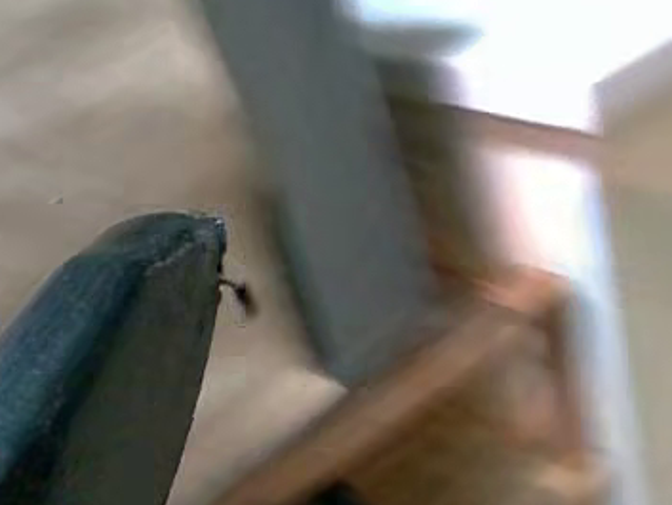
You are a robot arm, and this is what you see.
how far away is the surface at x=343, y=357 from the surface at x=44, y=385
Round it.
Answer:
In the real scene, the surface at x=44, y=385 and the surface at x=343, y=357 are separated by 43 centimeters, point to point.
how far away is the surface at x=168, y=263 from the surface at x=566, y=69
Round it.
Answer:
In the real scene, the surface at x=566, y=69 and the surface at x=168, y=263 are separated by 41 centimeters, point to point.
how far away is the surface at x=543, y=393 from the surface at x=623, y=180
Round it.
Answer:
In the real scene, the surface at x=623, y=180 and the surface at x=543, y=393 are separated by 17 centimeters, point to point.
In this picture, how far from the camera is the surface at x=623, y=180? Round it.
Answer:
The scene depth at the surface at x=623, y=180 is 47 centimeters.
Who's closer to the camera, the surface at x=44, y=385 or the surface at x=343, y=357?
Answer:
Of the surface at x=44, y=385 and the surface at x=343, y=357, the shallower in depth is the surface at x=44, y=385.
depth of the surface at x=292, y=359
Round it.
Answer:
The surface at x=292, y=359 appears at a camera distance of 47 centimeters.
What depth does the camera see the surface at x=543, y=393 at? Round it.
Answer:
The z-distance from the camera to the surface at x=543, y=393 is 56 centimeters.
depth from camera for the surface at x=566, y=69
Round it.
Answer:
The camera is separated from the surface at x=566, y=69 by 45 centimeters.
